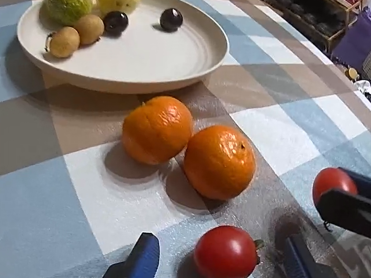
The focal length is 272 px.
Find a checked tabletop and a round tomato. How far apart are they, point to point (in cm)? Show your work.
Checked tabletop: at (7, 165), depth ≈ 14.0 cm
Round tomato: at (226, 254), depth ≈ 13.6 cm
Gap across the image ≈ 15.2 cm
Depth gap = 14.0 − 13.6 = 0.4 cm
Straight-line distance = √(gap across the image² + depth gap²) = √(15.2² + 0.4²) = 15.2 cm
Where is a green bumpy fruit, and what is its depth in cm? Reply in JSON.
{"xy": [70, 0], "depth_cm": 20.7}
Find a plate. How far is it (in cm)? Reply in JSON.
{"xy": [149, 68], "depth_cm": 24.5}
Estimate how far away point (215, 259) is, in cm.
13.5
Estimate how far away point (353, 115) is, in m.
0.37
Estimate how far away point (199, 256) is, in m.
0.14
